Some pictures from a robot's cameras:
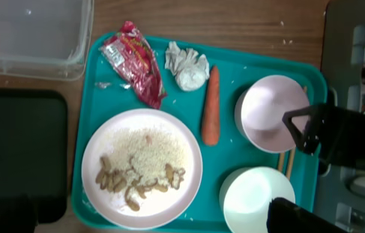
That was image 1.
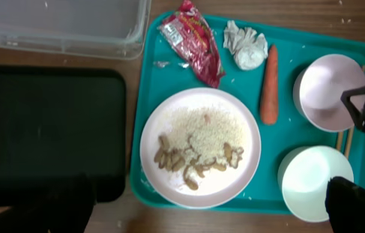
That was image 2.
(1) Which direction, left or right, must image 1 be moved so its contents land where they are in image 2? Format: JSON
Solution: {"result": "right"}
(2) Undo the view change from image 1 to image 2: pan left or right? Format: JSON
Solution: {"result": "right"}
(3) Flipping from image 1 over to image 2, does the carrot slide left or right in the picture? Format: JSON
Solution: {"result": "right"}
